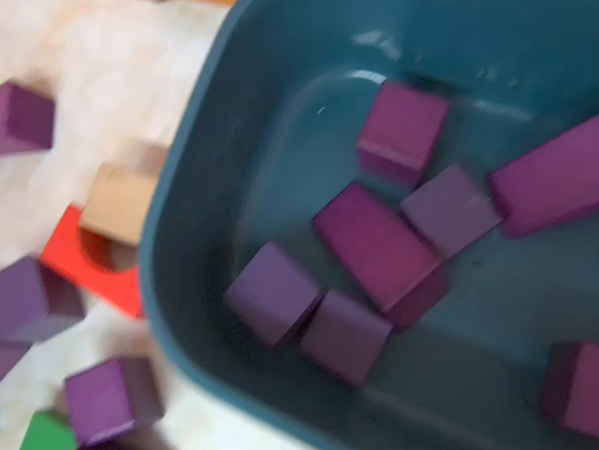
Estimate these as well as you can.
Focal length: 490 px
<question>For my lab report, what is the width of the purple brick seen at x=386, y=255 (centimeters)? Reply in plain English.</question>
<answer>In reality, the purple brick seen at x=386, y=255 is 2.9 cm wide.</answer>
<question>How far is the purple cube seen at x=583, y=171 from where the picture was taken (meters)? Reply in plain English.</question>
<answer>The estimated depth of the purple cube seen at x=583, y=171 from the camera is 0.182 m.</answer>
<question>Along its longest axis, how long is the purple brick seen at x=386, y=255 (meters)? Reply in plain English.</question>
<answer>In the real world, the longest dimension of the purple brick seen at x=386, y=255 is about 0.061 m.</answer>
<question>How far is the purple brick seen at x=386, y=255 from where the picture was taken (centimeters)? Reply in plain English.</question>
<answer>The range from the camera to the purple brick seen at x=386, y=255 is 20.2 cm.</answer>
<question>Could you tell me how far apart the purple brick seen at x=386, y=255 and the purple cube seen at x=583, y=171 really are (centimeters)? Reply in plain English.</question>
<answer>The purple cube seen at x=583, y=171 lies at a distance from the purple brick seen at x=386, y=255 of about 7.8 cm.</answer>
